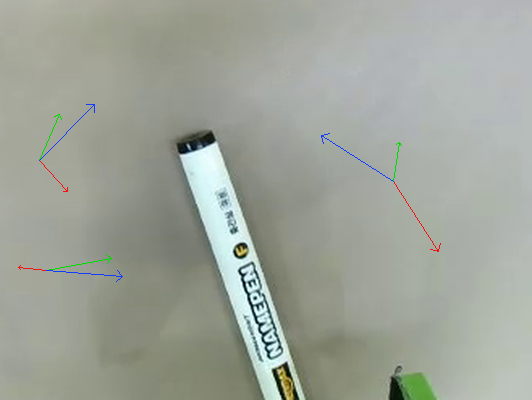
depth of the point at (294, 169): 15.1 centimeters
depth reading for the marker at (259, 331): 15.5 centimeters
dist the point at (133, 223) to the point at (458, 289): 9.5 centimeters
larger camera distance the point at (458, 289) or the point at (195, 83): the point at (458, 289)
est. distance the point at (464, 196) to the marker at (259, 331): 6.8 centimeters
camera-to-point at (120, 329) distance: 15.7 centimeters
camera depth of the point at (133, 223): 15.0 centimeters
